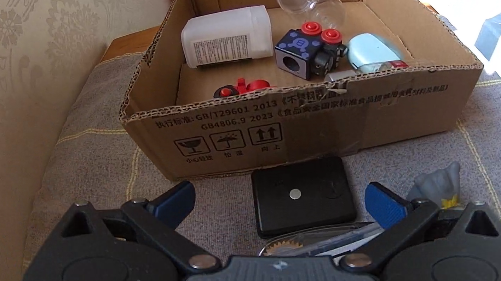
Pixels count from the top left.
### Please work out how wide the flat black square case seen at [304, 195] is. (in millimetres) Tell me briefly.
Around 67 mm, I'd say.

### What's the z-distance of the open cardboard box from the camera in millimetres? Answer in a sentence.
I'd estimate 167 mm.

### Kindly provide the distance between the open cardboard box seen at [407, 111] and the gear seen at [284, 246]. (in millimetres) Answer in a sentence.
It's about 121 mm.

### Between the pale blue case seen at [372, 52] and the flat black square case seen at [304, 195], which is at greater depth? Answer in a sentence.
The pale blue case is the farther one.

### the white bottle vs the gear, which is further away
Tell me briefly.
The white bottle, I'd say.

